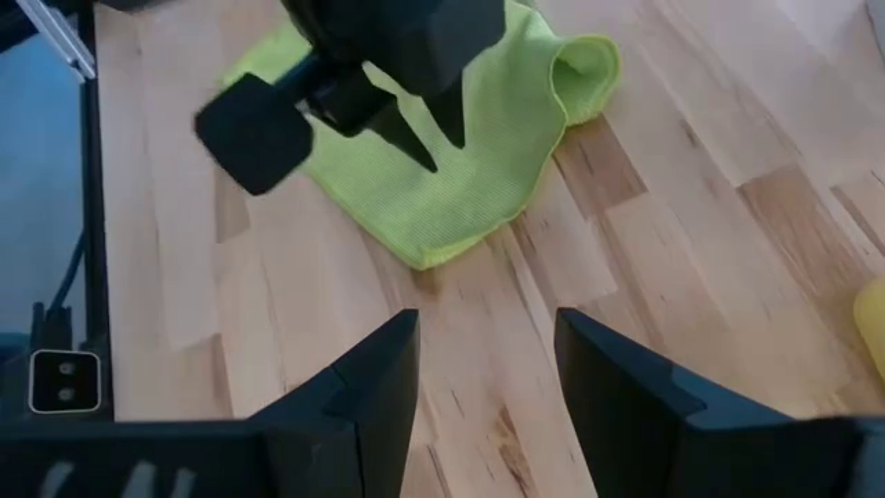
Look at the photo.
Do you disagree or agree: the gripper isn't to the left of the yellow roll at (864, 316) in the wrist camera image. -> disagree
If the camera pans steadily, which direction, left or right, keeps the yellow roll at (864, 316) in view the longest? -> right
